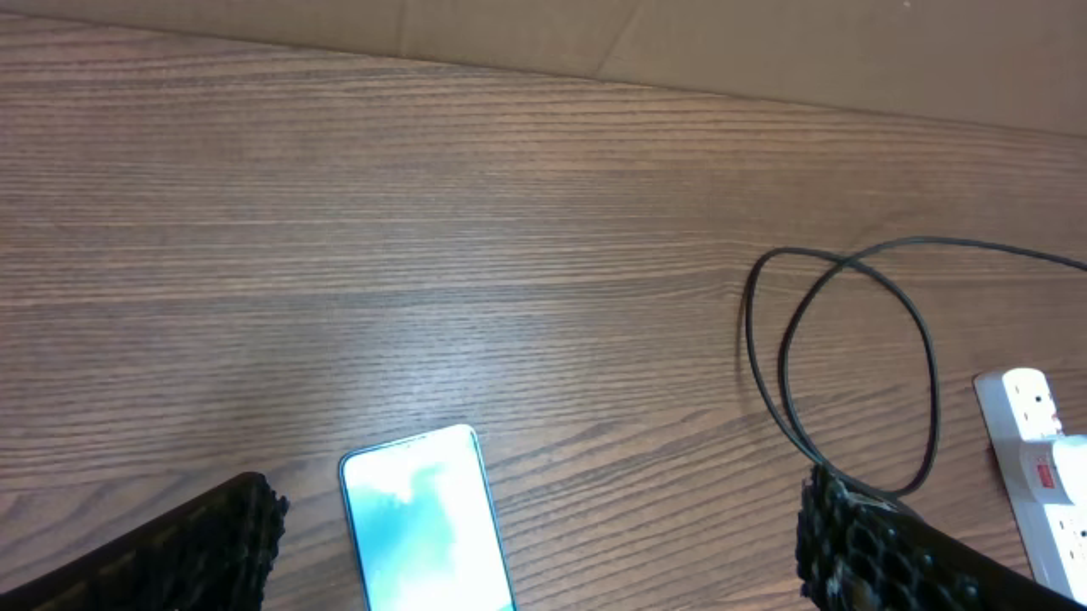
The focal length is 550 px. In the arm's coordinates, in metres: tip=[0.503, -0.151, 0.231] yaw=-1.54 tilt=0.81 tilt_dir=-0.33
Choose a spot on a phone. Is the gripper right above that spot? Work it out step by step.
Phone: at (416, 494)
Spot straight below the gripper: (397, 477)
Gap right in the picture ~ 0.011 m
Gap up in the picture ~ -0.008 m
Picture right, in the arm's axes = (cos(yaw), sin(yaw)) = (cos(-1.54), sin(-1.54)) = (0.031, -1.000)
Picture up, in the arm's axes = (-sin(yaw), cos(yaw)) = (1.000, 0.031)
Move = gap right * picture right + gap up * picture up = 0.011 * (0.031, -1.000) + (-0.008) * (1.000, 0.031) = (-0.008, -0.011) m
New position = tip + move = (0.503, -0.151) + (-0.008, -0.011) = (0.495, -0.162) m
Distance to move = sqrt((-0.008)**2 + (-0.011)**2) = 0.014 m
Lined up (within 0.02 m)? 0.014 < 0.02, so yes
